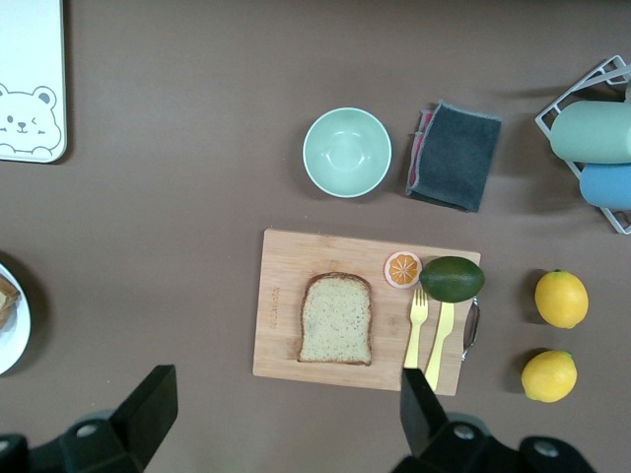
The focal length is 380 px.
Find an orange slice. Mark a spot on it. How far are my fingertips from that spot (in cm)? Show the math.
Where the fingertips would meet: pixel (292, 376), depth ~ 16.4 cm
Orange slice: pixel (401, 270), depth ~ 57.4 cm
Ahead = object depth - fingertip depth = 57.4 - 16.4 = 41.0 cm
Right of the fingertips ~ 13.7 cm
Down from the fingertips ~ -1.1 cm
Total distance = sqrt(ahead**2 + right**2 + down**2) = sqrt(41.0**2 + 13.7**2 + (-1.1)**2) = 43.2 cm
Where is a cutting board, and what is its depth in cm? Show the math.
Pixel: (297, 256)
Opposite edges: (357, 387), (372, 241)
Apparent span = sqrt((372 - 357)**2 + (387 - 241)**2) = 147 px
Physical span ~ 23.8 cm
Distance = focal length * physical span / apparent span = 380 * 23.8 / 147 = 61.5 cm
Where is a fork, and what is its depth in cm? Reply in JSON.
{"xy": [419, 310], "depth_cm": 57.7}
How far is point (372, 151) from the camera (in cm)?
54.0
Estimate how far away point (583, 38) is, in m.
0.536
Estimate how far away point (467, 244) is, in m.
0.584
